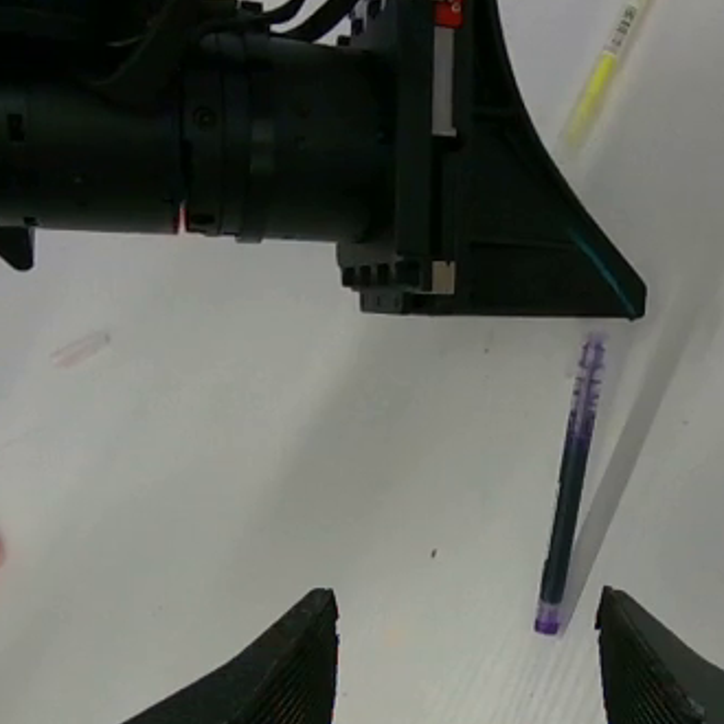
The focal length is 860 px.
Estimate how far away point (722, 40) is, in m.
0.375
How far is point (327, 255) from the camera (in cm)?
42.7
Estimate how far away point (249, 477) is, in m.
0.409
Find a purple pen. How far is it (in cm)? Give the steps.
Position in the image: (595, 347)
Endpoints: (546, 634), (596, 331)
Apparent size = √((596 − 546)² + (634 − 331)²) = 307 px
Actual size ≈ 12.7 cm
Distance = focal length × actual size ÷ apparent size = 860 × 12.7 ÷ 307 = 35.6 cm
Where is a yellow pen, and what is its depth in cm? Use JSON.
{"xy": [584, 115], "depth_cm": 39.1}
